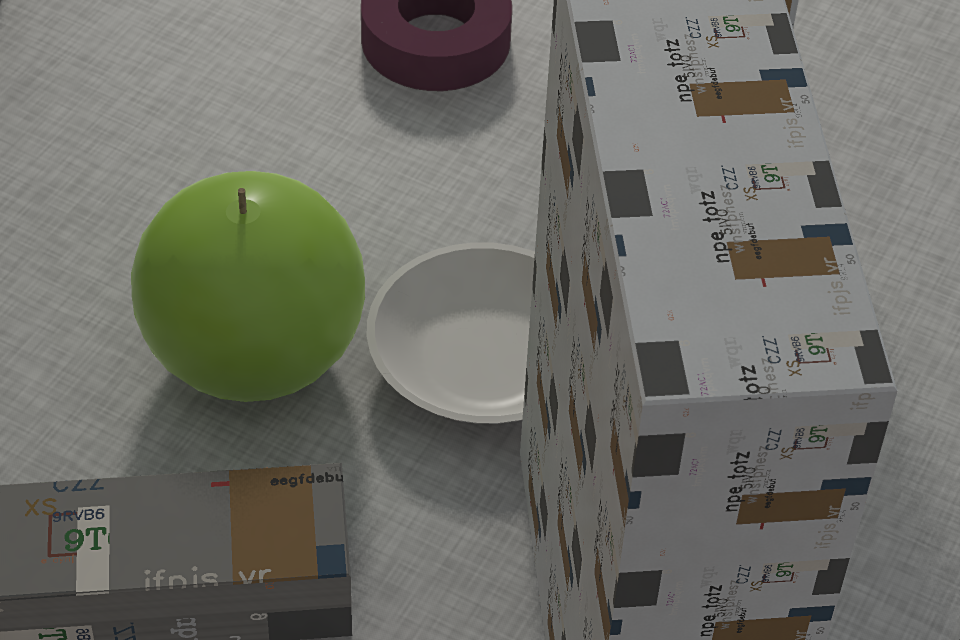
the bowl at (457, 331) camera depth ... 31.0 inches.
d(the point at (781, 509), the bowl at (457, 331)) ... 11.2 inches.
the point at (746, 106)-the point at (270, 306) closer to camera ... The point at (746, 106).
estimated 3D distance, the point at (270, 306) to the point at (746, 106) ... 8.9 inches.
